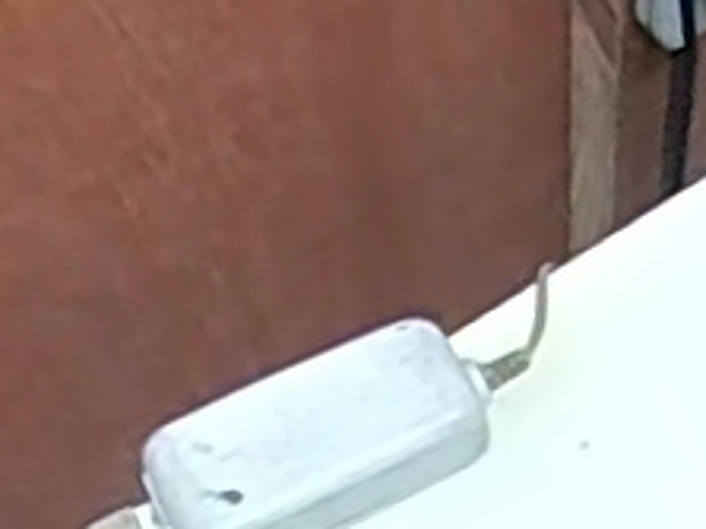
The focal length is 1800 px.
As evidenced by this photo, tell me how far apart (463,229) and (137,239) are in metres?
0.209

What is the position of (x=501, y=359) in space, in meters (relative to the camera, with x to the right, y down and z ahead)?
(0.048, 0.031, 0.585)

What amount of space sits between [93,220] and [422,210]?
0.201 meters

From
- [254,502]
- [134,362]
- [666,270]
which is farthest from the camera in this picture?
[134,362]

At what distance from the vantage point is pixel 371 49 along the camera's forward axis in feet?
2.521

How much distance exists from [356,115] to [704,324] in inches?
9.90

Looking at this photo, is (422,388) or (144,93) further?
(144,93)

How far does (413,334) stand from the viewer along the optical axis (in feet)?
1.868

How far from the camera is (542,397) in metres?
0.583

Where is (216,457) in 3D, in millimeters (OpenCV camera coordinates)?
(-41, 59, 553)

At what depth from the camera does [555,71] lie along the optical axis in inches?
34.12

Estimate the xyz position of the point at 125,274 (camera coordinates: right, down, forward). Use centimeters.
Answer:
(-9.7, 0.4, 77.6)

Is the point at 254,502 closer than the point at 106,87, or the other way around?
the point at 254,502

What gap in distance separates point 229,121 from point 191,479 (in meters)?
0.235

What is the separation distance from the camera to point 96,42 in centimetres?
66.8

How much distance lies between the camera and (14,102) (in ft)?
2.181

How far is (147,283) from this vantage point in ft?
2.589

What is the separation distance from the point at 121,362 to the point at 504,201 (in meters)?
0.219

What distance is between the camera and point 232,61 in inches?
28.56

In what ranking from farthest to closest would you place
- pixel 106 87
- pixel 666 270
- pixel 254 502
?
1. pixel 106 87
2. pixel 666 270
3. pixel 254 502

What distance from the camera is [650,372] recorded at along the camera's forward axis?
23.09 inches

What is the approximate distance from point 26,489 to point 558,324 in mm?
352
